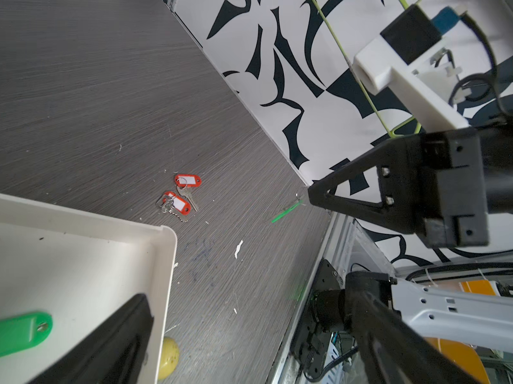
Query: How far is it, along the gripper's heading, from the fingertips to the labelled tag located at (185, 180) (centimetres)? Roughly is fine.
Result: 28 cm
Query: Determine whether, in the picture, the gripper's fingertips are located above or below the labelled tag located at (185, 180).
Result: below
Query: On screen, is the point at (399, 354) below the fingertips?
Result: yes
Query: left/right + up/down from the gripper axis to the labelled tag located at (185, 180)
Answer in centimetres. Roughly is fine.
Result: left by 11 cm / down by 8 cm
